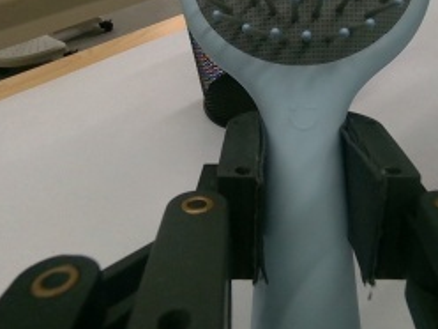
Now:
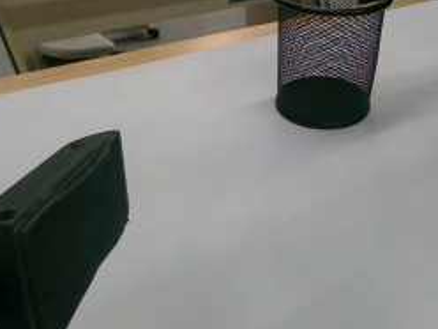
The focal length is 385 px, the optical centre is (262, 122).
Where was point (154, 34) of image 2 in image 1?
[107, 27]
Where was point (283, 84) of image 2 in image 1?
[208, 84]
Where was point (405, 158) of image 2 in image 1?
hidden
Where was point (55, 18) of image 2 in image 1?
out of view
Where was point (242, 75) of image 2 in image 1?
[170, 76]
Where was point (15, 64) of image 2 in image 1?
out of view
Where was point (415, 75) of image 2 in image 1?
hidden
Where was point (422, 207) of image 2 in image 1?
hidden
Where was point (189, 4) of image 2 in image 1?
out of view
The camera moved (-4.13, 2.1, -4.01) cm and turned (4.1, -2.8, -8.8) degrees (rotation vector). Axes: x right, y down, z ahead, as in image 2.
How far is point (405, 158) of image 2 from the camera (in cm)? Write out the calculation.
Same point in image 1: hidden, so can't triangulate
Estimated depth ≈ 27.7 cm
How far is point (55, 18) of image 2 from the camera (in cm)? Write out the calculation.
Same point in image 1: out of view, so can't triangulate
Estimated depth ≈ 128.5 cm
